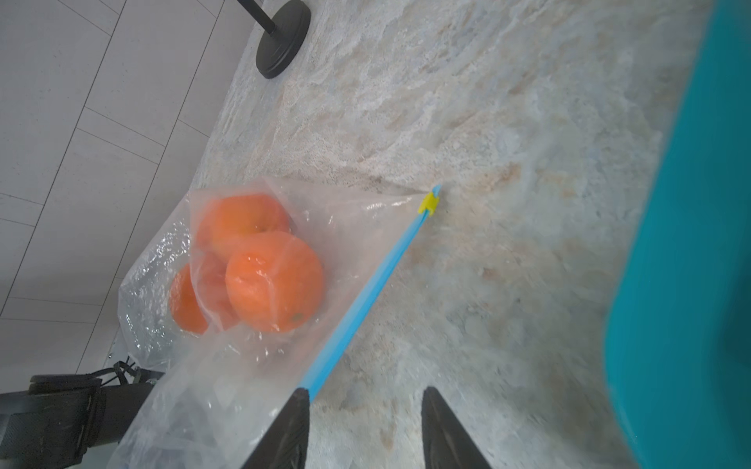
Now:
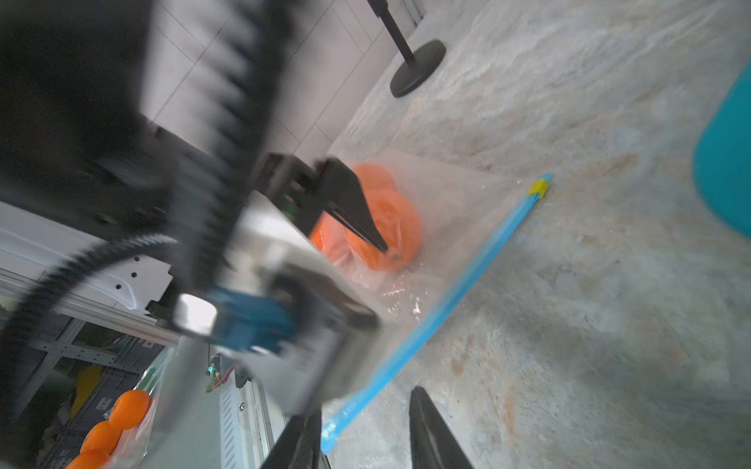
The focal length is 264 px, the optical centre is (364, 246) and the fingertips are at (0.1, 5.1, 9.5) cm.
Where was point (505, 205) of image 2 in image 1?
[402, 228]
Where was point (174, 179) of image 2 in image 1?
out of view
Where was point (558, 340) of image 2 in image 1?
[477, 399]
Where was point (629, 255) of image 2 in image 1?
[528, 291]
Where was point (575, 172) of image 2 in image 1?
[465, 186]
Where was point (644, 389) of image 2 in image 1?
[560, 452]
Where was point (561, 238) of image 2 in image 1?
[463, 272]
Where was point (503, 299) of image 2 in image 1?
[419, 352]
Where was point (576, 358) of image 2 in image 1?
[496, 421]
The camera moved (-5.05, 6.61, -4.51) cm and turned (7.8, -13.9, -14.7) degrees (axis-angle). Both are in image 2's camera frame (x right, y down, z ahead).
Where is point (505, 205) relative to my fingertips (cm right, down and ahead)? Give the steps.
In image 1: (402, 228)
Lens distortion: small
Corrected for the turn = (402, 228) rotated by (-7.8, 13.9, 14.7) degrees = (470, 283)
Shift in y = 283 − 205 = 78 px
Pixels from centre = 283 − 246 = 37 px
Depth = (focal length × move down − pixels from centre × move ahead) / shift = (264 × 6.61 − 37 × (-4.51)) / 78 = (1745.04 − (-166.87)) / 78 = 1911.91 / 78 = 24.5 cm
Right of the camera ≈ 13.1 cm
Down from the camera ≈ -3.6 cm
Offset = (right, down, depth) − fingertips = (13.1, -3.6, 24.5) − (0.1, 5.1, 9.5) = (13.0, -8.7, 15.0) cm
Would closing now pinch that exact spot? no
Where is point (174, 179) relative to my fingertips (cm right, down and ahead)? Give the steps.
In image 1: out of view, so can't triangulate
Depth ≈ 12.8 cm
Right of the camera = (x − centre x) × depth / focal length = (174 − 364) × 12.8 / 264 = -9.2 cm
Down from the camera = (y − centre y) × depth / focal length = (179 − 246) × 12.8 / 264 = -3.2 cm
Offset = (right, down, depth) − fingertips = (-9.2, -3.2, 12.8) − (0.1, 5.1, 9.5) = (-9.3, -8.3, 3.3) cm
Would closing now pinch that exact spot? no
